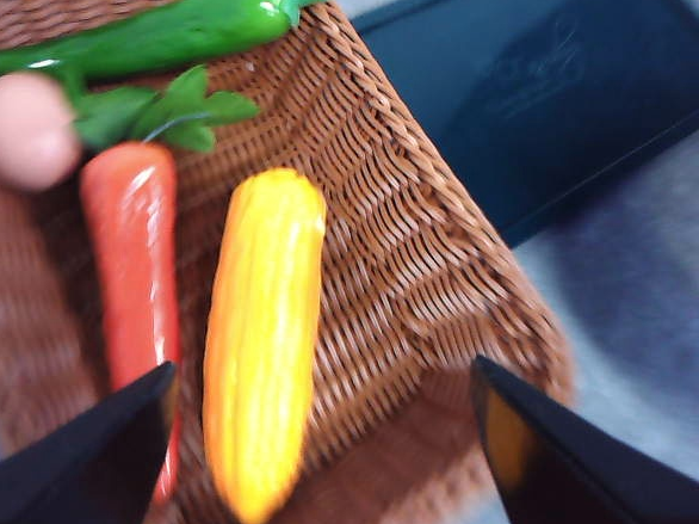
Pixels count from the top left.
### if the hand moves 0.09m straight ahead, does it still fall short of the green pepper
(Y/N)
Y

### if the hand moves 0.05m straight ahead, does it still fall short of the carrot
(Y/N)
Y

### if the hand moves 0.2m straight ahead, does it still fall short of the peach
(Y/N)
N

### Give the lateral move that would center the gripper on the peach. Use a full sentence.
Measured left/right from the fingertips, the peach sits 0.130m left.

